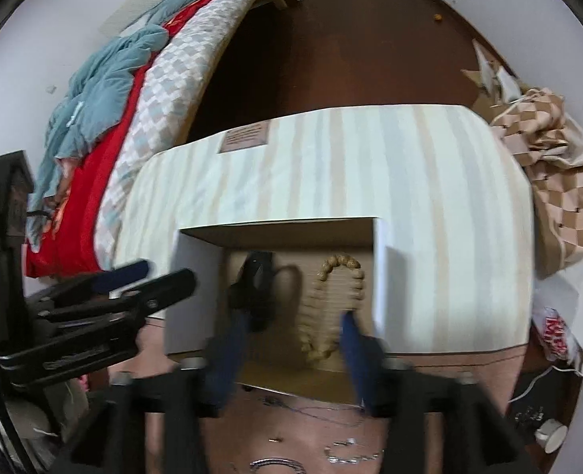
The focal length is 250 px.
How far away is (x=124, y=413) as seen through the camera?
0.151 feet

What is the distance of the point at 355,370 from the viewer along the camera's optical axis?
0.083 m

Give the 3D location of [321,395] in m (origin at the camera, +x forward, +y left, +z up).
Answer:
(0.134, -0.019, -0.102)

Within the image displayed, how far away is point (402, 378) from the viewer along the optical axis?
66 millimetres

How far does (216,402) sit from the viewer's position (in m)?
0.064

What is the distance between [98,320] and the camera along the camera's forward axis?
8.2cm

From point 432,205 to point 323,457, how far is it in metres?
0.267

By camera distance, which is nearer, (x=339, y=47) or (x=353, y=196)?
(x=353, y=196)

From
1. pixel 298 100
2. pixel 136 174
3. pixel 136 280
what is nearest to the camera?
pixel 136 280

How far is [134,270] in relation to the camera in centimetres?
18.3

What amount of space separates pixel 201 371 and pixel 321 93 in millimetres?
1049

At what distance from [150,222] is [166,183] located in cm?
6.7

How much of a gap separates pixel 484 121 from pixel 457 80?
2.770 ft

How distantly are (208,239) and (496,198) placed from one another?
287mm

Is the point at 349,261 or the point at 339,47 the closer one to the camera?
the point at 349,261

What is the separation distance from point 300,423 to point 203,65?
2.552ft

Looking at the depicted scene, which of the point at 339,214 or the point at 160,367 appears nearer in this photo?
the point at 339,214

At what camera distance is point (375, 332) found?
0.129m

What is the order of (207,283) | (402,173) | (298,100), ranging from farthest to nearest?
(298,100) → (207,283) → (402,173)

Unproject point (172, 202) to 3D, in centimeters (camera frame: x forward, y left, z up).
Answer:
(33.6, 17.9, 5.5)

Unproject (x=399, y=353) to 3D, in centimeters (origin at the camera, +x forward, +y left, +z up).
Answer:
(17.7, -9.2, -9.8)

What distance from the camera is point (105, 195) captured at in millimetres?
389

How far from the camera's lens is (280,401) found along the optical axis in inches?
7.98
